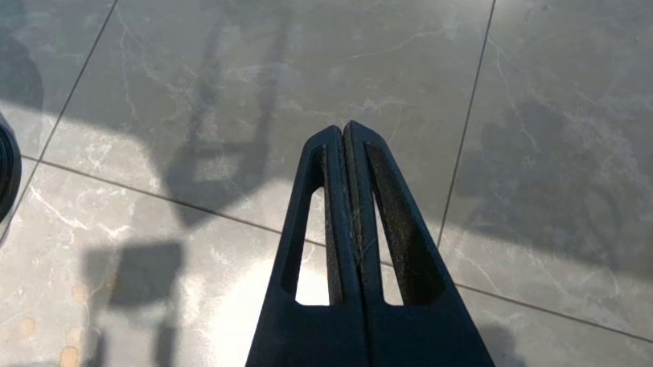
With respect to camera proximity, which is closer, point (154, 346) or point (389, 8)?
point (154, 346)

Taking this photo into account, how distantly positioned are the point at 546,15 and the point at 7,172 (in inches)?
32.66

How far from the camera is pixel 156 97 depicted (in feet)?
2.527

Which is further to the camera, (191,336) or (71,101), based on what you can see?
(71,101)

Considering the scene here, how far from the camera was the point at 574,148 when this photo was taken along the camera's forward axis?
2.336ft

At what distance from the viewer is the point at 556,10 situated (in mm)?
775

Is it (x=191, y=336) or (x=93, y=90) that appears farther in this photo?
(x=93, y=90)

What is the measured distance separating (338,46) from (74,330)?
551 mm

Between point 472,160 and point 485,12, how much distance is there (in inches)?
9.48

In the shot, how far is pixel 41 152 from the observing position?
2.472ft

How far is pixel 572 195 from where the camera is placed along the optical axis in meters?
0.695

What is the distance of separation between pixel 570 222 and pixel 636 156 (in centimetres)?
13.3

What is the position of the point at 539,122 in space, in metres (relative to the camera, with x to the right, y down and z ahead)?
(0.297, -0.085, 0.726)

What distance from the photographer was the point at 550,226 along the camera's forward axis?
0.685 meters

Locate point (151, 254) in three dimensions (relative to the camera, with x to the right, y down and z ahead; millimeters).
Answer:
(-241, 100, 706)

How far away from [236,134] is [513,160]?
0.391 meters

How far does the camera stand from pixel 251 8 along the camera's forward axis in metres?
0.806

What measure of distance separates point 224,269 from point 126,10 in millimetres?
454

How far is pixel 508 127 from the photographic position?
2.386 feet

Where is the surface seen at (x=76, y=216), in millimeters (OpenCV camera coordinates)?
(-358, 48, 725)

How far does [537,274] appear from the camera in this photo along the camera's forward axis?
0.669 m
